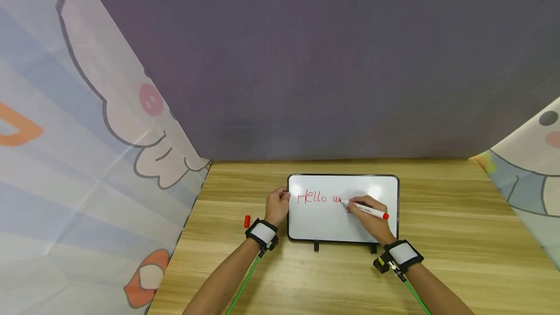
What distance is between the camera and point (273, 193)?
529 mm

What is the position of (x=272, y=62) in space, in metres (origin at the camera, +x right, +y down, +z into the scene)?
(-0.021, -0.239, 0.448)

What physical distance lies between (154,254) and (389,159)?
2.711ft

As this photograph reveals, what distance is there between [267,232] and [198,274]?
0.262 m

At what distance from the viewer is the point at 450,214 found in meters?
0.598

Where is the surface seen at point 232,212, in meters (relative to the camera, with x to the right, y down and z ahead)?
(-0.160, 0.199, 0.644)

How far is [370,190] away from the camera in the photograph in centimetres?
53.5

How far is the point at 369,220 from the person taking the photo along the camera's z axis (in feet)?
1.511

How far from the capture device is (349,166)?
28.22 inches

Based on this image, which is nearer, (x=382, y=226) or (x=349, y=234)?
(x=382, y=226)

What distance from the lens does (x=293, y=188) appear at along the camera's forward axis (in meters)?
0.562

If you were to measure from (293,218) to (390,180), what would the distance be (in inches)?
11.51

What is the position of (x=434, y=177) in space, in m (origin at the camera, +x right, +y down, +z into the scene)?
(0.517, 0.075, 0.668)

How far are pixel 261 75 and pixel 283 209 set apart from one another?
0.368m

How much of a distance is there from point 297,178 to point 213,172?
37.5 centimetres

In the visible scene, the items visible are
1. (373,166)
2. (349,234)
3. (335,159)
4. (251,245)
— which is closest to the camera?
(251,245)

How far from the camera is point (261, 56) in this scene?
439 mm

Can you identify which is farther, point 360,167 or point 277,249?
point 360,167

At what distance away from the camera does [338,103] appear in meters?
0.529

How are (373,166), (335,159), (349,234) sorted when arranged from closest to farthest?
1. (349,234)
2. (373,166)
3. (335,159)

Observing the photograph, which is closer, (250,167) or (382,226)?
(382,226)

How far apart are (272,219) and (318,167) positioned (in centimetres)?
33.6

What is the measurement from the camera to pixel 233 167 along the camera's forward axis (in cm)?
77.5
